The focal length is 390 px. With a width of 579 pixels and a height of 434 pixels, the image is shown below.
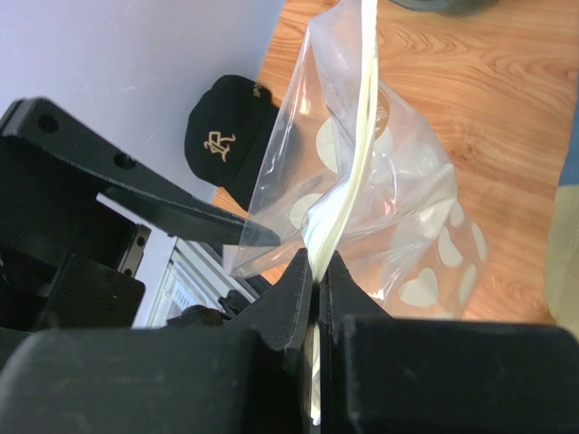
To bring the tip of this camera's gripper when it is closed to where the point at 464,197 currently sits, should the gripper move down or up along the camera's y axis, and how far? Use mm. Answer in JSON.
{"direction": "up", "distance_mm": 37}

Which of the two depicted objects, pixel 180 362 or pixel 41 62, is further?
pixel 41 62

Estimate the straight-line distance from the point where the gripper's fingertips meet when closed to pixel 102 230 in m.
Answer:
0.124

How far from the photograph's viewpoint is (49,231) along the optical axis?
183 mm

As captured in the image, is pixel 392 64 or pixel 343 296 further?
pixel 392 64

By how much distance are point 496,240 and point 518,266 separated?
0.106 feet

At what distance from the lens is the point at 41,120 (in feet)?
0.557

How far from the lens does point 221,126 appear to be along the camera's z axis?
613mm

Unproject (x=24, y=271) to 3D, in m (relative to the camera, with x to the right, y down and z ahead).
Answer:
(-0.118, 0.024, 0.181)

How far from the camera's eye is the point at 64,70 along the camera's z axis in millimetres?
563

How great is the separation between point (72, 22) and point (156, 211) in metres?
0.491

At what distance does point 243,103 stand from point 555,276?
49.3 cm

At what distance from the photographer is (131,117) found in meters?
0.640

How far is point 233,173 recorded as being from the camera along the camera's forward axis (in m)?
0.635

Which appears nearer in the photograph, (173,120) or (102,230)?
(102,230)

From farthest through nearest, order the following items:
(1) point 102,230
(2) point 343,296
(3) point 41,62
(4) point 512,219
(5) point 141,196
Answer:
(3) point 41,62, (4) point 512,219, (1) point 102,230, (5) point 141,196, (2) point 343,296

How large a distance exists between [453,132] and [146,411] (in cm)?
44.8

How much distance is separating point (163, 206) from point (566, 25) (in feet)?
1.332

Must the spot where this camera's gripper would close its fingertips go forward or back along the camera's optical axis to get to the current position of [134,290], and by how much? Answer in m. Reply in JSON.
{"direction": "forward", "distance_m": 0.072}

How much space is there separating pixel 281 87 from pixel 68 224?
0.505 metres

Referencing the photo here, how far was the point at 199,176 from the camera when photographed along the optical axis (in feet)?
2.229

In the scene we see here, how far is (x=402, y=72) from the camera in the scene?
18.79 inches

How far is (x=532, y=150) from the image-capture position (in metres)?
0.360

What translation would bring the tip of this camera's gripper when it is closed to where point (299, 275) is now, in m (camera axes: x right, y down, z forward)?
(-0.007, 0.001, -0.035)

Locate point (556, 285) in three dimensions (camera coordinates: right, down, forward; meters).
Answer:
(0.212, 0.054, 0.292)

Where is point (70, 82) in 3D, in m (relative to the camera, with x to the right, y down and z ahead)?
(-0.312, -0.193, 0.574)

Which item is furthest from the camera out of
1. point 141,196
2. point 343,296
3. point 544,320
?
point 544,320
